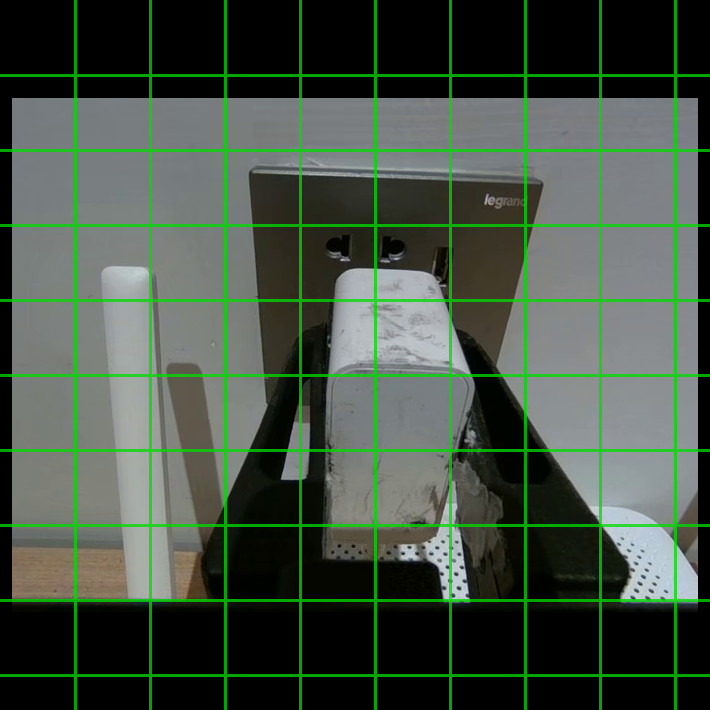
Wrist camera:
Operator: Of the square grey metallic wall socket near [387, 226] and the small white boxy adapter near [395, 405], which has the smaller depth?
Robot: the small white boxy adapter
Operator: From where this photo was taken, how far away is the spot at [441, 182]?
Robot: 13.5 centimeters
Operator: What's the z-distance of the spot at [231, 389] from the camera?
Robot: 18.2 centimeters
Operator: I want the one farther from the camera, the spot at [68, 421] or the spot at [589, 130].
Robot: the spot at [68, 421]
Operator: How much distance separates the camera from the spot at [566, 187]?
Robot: 14.4 centimeters
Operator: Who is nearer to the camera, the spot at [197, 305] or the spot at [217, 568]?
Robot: the spot at [217, 568]
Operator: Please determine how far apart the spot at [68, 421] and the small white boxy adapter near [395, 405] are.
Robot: 16.0 centimeters
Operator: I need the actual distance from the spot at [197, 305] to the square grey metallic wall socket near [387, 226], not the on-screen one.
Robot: 7.2 centimeters
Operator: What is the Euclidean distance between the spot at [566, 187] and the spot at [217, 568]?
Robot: 14.2 centimeters
